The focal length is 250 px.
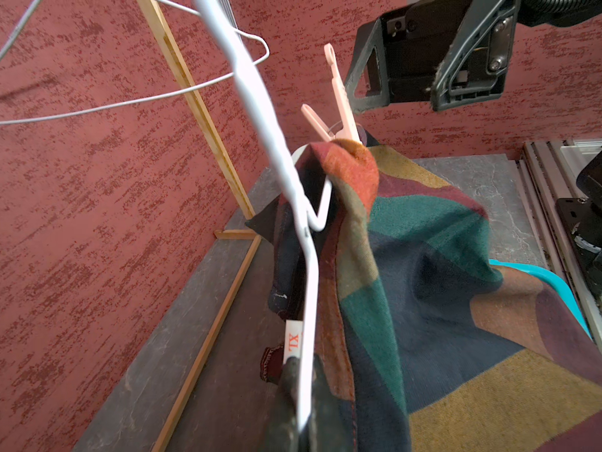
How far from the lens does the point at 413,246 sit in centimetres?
17.7

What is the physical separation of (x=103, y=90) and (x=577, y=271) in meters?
0.840

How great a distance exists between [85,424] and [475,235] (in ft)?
2.173

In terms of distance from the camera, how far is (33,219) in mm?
371

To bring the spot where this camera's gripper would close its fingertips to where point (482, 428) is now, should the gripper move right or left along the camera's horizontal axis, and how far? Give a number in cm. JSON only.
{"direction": "right", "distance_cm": 9.2}

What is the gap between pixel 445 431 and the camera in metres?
0.129

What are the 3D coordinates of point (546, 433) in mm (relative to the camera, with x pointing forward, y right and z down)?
(126, 122, 97)

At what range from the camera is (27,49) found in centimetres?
35.4

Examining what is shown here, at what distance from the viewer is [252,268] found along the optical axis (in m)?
0.594

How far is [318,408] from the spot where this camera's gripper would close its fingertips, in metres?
0.028

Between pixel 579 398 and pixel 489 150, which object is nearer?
pixel 579 398

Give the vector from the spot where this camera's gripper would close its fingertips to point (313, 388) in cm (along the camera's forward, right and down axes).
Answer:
(-2.1, 0.3, -0.5)

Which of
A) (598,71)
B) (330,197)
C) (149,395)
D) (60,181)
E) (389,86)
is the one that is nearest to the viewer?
(330,197)

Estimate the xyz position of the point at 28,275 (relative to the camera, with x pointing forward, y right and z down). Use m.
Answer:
(0.372, -0.398, 0.067)

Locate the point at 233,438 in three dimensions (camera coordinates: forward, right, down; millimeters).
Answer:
(370, -97, 289)

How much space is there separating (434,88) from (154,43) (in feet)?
1.957

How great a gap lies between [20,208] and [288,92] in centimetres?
65.2

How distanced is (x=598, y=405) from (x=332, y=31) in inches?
29.01

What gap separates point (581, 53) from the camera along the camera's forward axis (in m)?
0.503

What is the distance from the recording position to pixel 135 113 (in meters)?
0.492

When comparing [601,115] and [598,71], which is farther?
[601,115]

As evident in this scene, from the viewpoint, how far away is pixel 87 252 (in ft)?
1.429

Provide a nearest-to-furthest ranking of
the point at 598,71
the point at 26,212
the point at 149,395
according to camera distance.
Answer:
1. the point at 26,212
2. the point at 149,395
3. the point at 598,71

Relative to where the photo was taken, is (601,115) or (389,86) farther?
(601,115)

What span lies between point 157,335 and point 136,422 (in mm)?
144

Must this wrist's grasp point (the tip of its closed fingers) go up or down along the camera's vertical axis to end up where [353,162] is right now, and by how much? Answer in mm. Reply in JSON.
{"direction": "up", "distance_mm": 79}

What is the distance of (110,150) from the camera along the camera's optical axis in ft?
1.495
